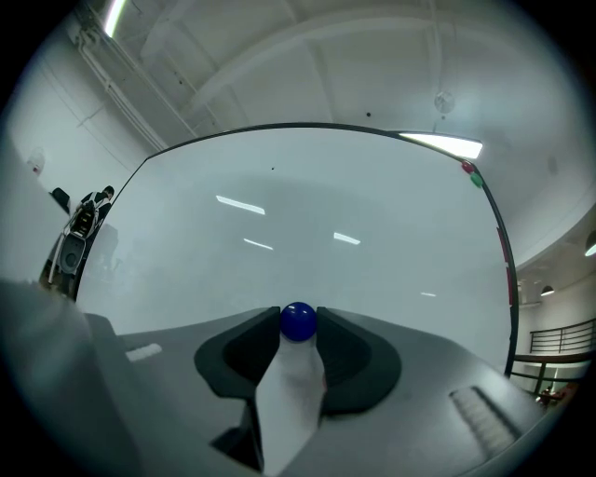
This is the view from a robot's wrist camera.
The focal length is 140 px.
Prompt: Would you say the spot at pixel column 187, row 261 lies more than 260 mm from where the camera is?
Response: No.

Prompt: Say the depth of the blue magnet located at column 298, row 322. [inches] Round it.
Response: 4 in.

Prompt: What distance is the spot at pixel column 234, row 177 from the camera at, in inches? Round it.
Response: 7 in.

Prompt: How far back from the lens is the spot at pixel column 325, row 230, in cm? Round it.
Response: 12 cm.

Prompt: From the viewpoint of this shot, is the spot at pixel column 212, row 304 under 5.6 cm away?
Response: No.

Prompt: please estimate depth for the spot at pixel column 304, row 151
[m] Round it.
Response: 0.18 m.

